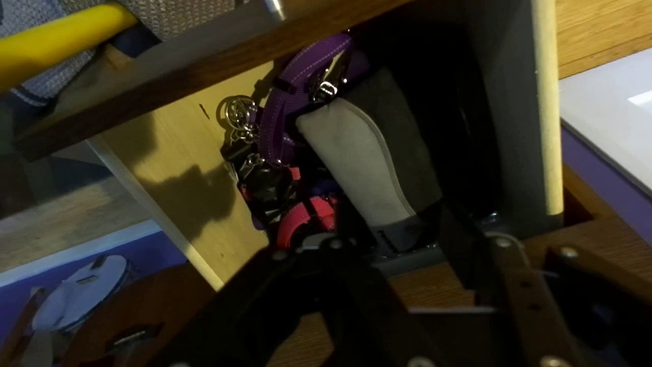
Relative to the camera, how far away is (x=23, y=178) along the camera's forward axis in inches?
59.64

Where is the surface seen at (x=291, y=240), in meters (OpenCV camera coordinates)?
(-0.042, 0.062, 0.426)

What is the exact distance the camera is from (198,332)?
0.285 ft

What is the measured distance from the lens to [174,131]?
34.4 centimetres

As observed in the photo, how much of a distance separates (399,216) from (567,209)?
0.483ft

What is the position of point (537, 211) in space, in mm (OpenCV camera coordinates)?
(175, 21, 312)

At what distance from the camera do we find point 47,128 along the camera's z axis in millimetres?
223

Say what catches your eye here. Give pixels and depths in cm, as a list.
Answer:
- grey pouch (357, 158): 35.8 cm

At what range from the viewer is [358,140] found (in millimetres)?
351

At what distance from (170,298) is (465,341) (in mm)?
831

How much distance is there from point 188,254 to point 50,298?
112.4 centimetres

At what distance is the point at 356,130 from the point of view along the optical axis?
13.70 inches

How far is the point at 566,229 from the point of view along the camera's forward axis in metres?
0.274

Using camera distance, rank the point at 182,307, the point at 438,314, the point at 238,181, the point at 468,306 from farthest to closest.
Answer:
the point at 182,307 → the point at 238,181 → the point at 468,306 → the point at 438,314

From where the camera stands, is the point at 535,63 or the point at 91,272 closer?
the point at 535,63

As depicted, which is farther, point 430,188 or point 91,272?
point 91,272

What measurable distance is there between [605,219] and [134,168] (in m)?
0.342

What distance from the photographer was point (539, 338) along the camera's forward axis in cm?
7.5
